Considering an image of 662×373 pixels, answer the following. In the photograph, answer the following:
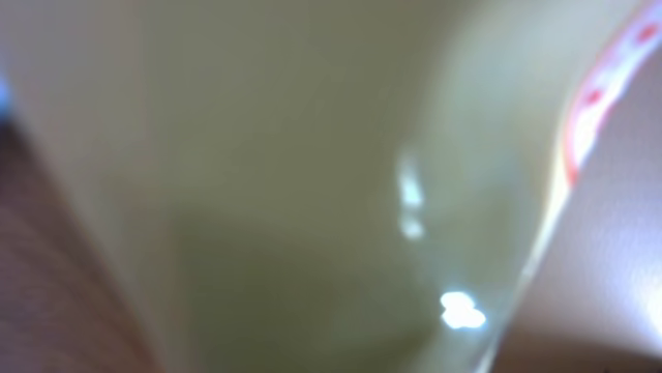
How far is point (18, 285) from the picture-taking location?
157 millimetres
